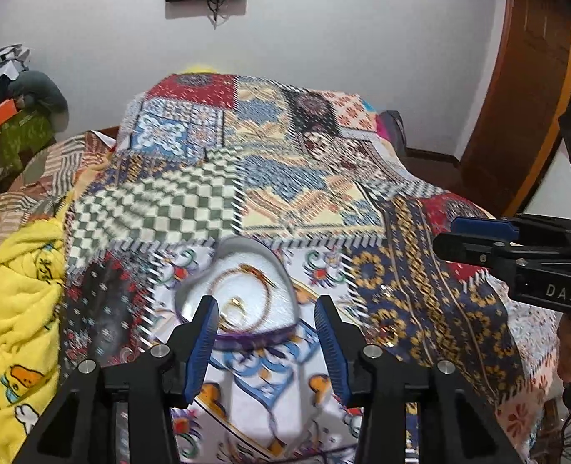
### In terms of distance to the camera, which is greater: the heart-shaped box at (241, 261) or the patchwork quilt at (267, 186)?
The patchwork quilt.

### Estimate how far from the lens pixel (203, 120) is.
~55.6 centimetres.

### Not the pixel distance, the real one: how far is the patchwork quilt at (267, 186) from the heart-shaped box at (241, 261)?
~11.7 centimetres.

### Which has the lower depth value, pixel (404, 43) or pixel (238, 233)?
Pixel (238, 233).

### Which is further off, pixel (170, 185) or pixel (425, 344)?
Pixel (170, 185).

